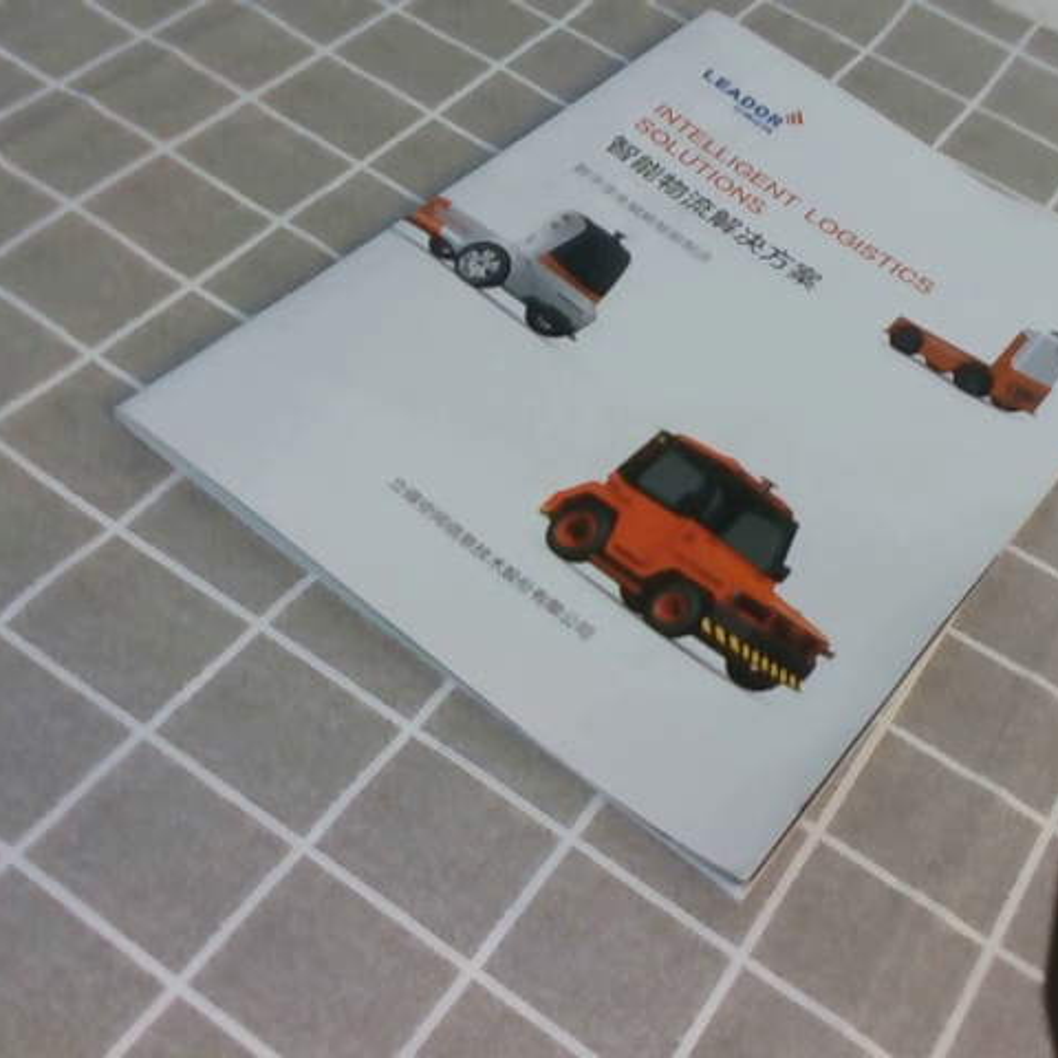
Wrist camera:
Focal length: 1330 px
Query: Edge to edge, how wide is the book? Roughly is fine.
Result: The book is roughly 22 centimetres across.
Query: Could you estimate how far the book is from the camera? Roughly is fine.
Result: The distance between the camera and the book comes out to 41 centimetres.
